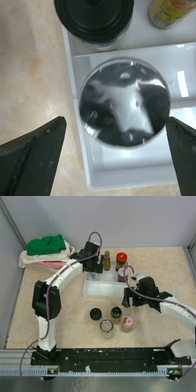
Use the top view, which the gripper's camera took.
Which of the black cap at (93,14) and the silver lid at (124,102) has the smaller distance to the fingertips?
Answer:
Looks like the silver lid.
